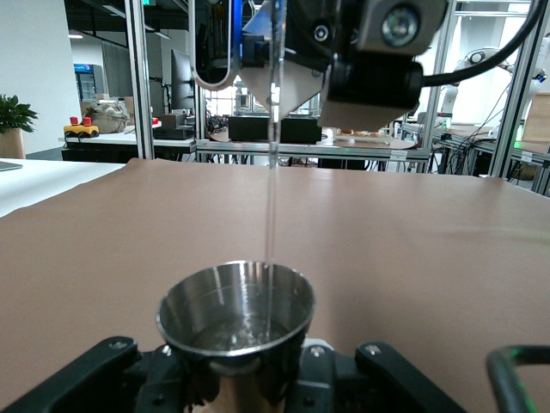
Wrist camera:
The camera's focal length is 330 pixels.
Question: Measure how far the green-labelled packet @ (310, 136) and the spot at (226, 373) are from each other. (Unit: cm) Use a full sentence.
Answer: I can't find the green-labelled packet in this picture.

